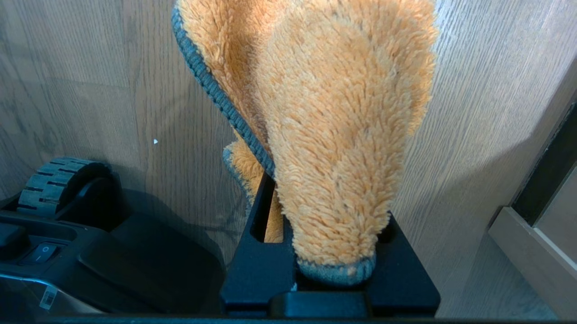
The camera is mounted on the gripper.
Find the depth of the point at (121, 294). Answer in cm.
About 30.6 cm.
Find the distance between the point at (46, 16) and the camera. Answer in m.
About 0.386 m.
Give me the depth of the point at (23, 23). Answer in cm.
About 39.2 cm.
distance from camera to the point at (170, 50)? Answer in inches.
About 15.6 in.
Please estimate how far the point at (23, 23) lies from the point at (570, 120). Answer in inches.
About 30.4 in.
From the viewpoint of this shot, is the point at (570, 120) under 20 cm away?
Nope.
